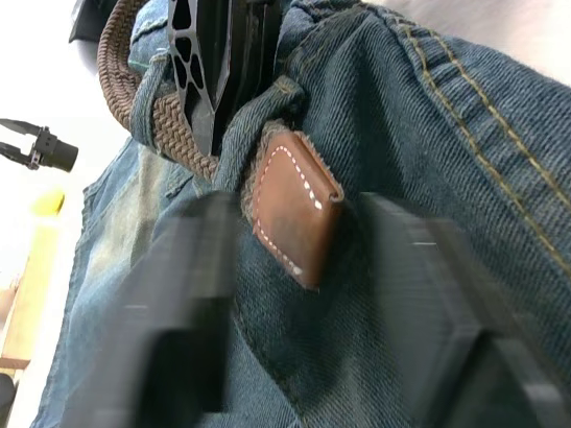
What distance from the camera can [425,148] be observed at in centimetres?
10.5

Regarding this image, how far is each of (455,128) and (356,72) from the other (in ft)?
0.102

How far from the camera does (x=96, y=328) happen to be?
0.321 metres

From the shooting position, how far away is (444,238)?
74 millimetres

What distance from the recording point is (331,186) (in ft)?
0.321

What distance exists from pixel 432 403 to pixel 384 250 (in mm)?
28

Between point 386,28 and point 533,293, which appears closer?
point 533,293

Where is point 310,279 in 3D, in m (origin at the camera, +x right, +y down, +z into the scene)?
(0.006, 0.017, 0.107)

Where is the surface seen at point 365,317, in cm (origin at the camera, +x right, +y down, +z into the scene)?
(1.9, 2.4, 9.8)

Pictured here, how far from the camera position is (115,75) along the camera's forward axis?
0.196 metres

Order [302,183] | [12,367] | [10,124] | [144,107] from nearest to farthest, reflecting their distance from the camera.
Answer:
[302,183] → [144,107] → [12,367] → [10,124]

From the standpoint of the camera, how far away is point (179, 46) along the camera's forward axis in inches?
5.45

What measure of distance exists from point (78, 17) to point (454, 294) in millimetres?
1036

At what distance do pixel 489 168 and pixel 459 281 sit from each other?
0.041m

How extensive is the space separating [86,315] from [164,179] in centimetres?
14.4

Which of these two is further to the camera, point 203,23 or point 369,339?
point 203,23

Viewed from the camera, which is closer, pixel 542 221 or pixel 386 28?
pixel 542 221

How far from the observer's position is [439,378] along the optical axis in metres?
0.066

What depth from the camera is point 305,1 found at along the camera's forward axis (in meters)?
0.146

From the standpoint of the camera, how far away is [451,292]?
65 mm

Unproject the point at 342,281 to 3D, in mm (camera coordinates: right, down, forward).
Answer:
(15, 17, 107)

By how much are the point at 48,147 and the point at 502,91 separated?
0.747 m

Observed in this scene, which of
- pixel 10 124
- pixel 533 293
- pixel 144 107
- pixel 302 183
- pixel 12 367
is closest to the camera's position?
pixel 533 293
